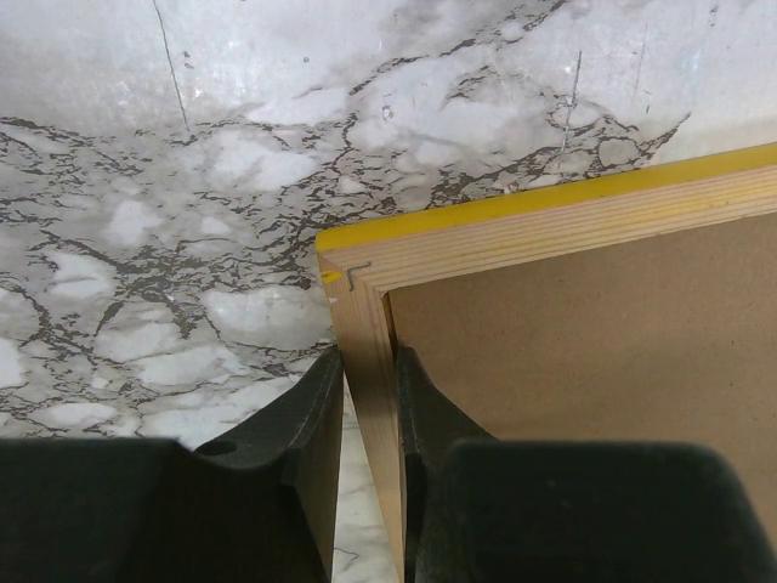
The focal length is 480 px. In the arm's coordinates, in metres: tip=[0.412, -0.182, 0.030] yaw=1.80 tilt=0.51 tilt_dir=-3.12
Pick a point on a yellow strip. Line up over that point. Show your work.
Yellow strip: at (719, 164)
Going straight down, the gripper lands at: (371, 357)
Error right in the image ≈ 0.104 m
Error up in the image ≈ 0.058 m
Image right, in the arm's axes = (cos(yaw), sin(yaw)) = (cos(1.80), sin(1.80)) = (-0.227, 0.974)
Image up, in the arm's axes = (-sin(yaw), cos(yaw)) = (-0.974, -0.227)
Move = error right · image right + error up · image up = 0.104 · (-0.227, 0.974) + 0.058 · (-0.974, -0.227) = (-0.080, 0.088) m
New position = tip + move = (0.412, -0.182) + (-0.080, 0.088) = (0.332, -0.094) m
Length of the move = √((-0.080)² + 0.088²) = 0.119 m
Lined up before moving (within 0.02 m)? 0.119 ≥ 0.02, so no
